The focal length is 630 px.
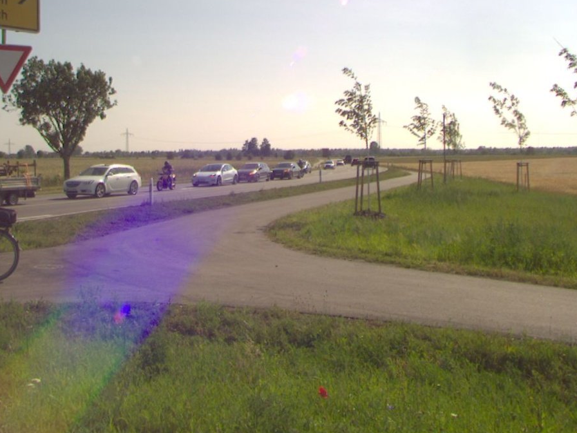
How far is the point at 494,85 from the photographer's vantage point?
3858 centimetres

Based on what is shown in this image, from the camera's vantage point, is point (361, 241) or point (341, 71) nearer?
point (361, 241)

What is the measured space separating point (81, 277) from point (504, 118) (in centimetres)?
3321

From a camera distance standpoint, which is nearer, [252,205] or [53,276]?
[53,276]

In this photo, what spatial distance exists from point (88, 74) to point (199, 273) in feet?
132

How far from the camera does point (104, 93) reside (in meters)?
47.3

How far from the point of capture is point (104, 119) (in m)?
47.4

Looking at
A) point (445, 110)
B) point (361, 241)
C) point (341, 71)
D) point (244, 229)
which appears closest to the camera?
point (361, 241)

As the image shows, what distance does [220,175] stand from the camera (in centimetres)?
4129

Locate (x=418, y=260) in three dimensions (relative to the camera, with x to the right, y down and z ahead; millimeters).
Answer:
(2362, 769, 12274)

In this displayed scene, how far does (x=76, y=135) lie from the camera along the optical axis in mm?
48735

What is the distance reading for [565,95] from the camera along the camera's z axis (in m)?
23.5

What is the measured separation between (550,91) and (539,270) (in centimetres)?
1413

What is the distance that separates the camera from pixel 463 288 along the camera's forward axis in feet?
32.3

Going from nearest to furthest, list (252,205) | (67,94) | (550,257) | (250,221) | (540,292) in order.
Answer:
(540,292), (550,257), (250,221), (252,205), (67,94)

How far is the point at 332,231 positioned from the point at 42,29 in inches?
290

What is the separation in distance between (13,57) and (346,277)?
6.15m

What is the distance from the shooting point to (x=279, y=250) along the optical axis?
13410mm

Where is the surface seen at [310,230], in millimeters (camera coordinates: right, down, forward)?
(503, 327, 16009)

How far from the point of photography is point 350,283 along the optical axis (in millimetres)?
9836

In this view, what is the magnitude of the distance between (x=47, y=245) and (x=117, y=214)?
6.73 m

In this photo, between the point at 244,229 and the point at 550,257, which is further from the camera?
the point at 244,229

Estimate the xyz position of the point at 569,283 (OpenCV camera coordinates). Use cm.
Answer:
(431, 97, 1064)
